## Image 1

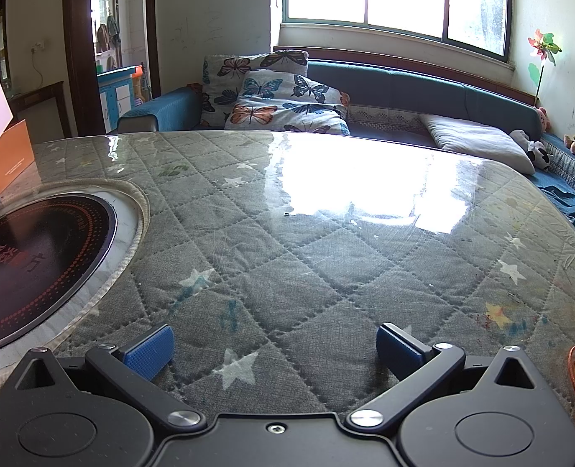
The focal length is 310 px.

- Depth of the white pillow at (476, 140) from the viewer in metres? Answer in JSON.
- {"answer_m": 1.378}
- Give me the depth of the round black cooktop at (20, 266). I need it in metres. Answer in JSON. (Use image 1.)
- {"answer_m": 0.197}
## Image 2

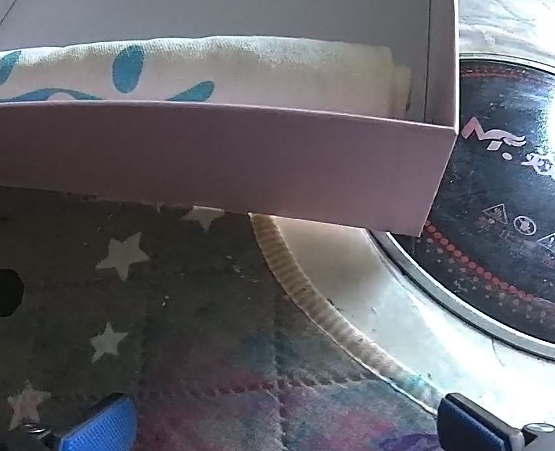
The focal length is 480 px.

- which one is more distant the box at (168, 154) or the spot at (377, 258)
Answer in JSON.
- {"answer": "spot at (377, 258)"}
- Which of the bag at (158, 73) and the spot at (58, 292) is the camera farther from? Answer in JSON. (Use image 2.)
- {"answer": "spot at (58, 292)"}
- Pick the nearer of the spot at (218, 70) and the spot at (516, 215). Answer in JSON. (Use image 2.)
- {"answer": "spot at (218, 70)"}
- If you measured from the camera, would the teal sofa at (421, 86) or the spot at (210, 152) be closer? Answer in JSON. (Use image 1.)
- {"answer": "spot at (210, 152)"}
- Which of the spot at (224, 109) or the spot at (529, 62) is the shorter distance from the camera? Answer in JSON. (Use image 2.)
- {"answer": "spot at (224, 109)"}
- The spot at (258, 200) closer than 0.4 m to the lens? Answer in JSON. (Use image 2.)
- {"answer": true}
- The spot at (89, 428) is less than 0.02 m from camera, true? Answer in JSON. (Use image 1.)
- {"answer": false}
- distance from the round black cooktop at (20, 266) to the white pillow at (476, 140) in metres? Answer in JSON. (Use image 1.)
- {"answer_m": 1.785}
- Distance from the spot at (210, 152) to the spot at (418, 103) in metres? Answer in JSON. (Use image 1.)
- {"answer_m": 1.773}
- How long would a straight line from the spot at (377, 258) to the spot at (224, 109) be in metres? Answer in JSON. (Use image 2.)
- {"answer_m": 0.098}
